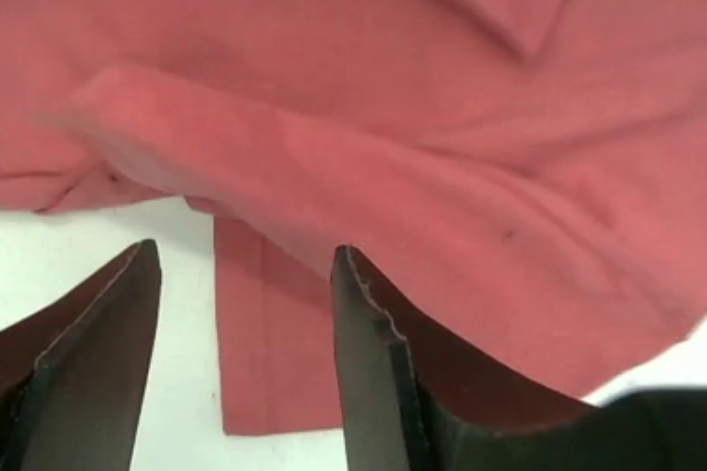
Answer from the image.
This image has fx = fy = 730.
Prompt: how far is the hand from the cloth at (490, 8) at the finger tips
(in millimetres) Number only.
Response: 159

